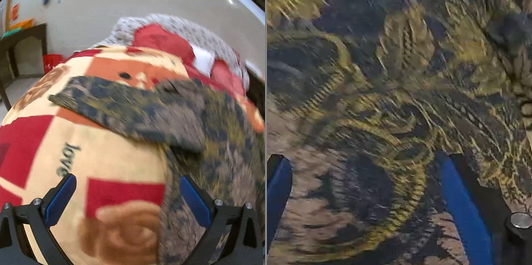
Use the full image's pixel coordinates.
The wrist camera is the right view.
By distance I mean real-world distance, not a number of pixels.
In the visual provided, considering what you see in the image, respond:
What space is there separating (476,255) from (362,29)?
0.158 m

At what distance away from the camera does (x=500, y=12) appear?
20.2cm

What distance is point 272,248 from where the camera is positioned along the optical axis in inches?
5.05

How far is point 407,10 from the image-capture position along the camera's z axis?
0.665 feet

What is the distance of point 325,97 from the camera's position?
0.561ft

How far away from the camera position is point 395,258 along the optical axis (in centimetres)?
13.3

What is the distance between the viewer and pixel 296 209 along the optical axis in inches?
5.48

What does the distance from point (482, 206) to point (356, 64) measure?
0.411 feet

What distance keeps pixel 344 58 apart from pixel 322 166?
2.80 inches

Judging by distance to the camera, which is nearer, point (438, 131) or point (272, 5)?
point (438, 131)

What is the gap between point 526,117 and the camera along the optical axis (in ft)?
0.676

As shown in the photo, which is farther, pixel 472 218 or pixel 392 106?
pixel 392 106

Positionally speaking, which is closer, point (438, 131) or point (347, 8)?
point (438, 131)

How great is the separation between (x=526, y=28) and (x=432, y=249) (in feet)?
0.485

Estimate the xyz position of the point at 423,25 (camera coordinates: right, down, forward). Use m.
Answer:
(0.017, -0.072, 0.200)

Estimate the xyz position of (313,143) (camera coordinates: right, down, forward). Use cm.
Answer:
(-4.4, 0.6, 15.8)

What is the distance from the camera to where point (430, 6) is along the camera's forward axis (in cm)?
20.7
